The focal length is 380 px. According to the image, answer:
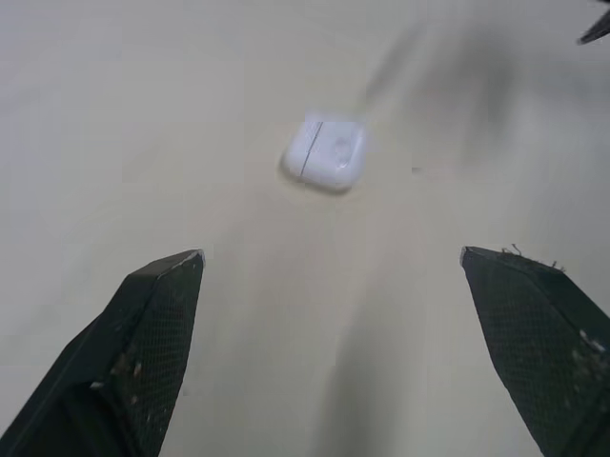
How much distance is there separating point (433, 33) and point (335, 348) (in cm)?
30.4

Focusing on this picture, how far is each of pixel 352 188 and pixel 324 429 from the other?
0.392 ft

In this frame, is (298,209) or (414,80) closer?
(298,209)

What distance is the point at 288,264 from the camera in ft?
0.55

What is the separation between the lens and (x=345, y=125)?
0.713 feet

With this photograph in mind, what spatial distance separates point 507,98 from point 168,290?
11.85 inches

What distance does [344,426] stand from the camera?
134 mm

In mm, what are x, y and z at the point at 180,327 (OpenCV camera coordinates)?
(-28, 22, 82)

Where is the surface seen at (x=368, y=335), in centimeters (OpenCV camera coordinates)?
(2.6, 4.4, 15.5)

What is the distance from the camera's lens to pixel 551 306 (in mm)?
66

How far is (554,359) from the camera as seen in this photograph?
65 mm

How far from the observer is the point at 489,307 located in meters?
0.09

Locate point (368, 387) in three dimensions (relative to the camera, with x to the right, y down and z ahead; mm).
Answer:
(24, 61, 144)

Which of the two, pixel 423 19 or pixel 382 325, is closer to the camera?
pixel 382 325

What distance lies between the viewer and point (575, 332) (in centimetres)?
6.0

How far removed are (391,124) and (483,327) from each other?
0.590ft

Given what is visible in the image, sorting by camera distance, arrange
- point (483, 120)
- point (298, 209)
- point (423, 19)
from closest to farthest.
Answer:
point (298, 209)
point (483, 120)
point (423, 19)

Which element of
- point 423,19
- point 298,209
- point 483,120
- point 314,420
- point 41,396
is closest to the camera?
point 41,396

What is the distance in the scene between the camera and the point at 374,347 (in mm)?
153

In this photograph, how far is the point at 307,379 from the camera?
13.9cm

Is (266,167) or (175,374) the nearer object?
(175,374)

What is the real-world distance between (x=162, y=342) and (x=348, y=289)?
0.10 meters

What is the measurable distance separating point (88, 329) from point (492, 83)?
0.33 metres
